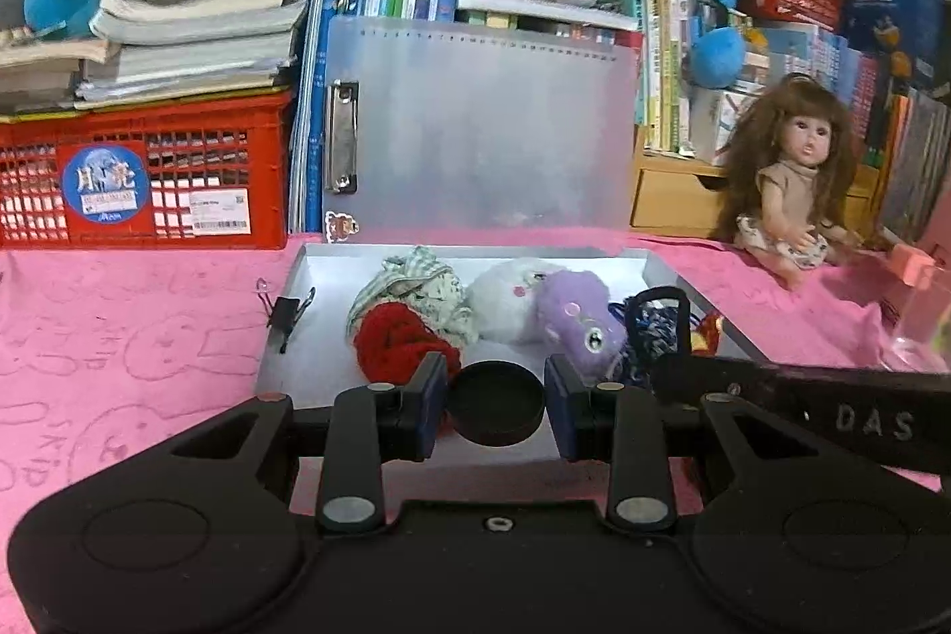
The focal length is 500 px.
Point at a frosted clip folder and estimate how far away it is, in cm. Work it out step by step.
Location: (480, 130)
Endpoints: (474, 230), (482, 26)
Size in pixels = sqrt((482 - 474)^2 + (230 - 26)^2) = 204 px
True size ≈ 19.6 cm
Depth = focal length * true size / size in pixels = 500 * 19.6 / 204 = 48.0 cm
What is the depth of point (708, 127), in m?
0.578
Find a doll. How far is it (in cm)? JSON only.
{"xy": [795, 183], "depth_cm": 51.0}
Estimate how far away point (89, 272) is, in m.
0.331
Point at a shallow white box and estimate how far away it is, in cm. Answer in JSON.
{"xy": [313, 338], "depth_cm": 29.7}
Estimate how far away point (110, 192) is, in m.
0.366
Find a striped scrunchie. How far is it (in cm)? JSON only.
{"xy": [407, 284], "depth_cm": 31.4}
